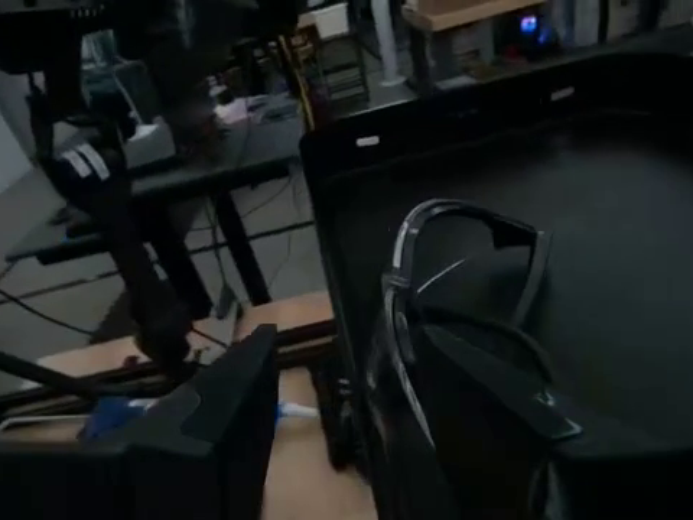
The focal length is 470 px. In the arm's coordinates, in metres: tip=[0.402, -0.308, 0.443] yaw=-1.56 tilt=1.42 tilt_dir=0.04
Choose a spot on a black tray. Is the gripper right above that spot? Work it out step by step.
Black tray: pixel (601, 145)
Where the gripper would land: (379, 476)
Error right in the picture ≈ 0.166 m
Error up in the picture ≈ 0.195 m
Picture right, in the arm's axes = (cos(yaw), sin(yaw)) = (cos(-1.56), sin(-1.56)) = (0.011, -1.000)
Picture up, in the arm's axes = (-sin(yaw), cos(yaw)) = (1.000, 0.011)
Move = error right × picture right + error up × picture up = 0.166 × (0.011, -1.000) + 0.195 × (1.000, 0.011) = (0.197, -0.164) m
Target = tip + move = (0.402, -0.308) + (0.197, -0.164) = (0.599, -0.472) m
Length of the move = √(0.197² + (-0.164)²) = 0.256 m
Lined up (within 0.02 m)? 0.256 ≥ 0.02, so no
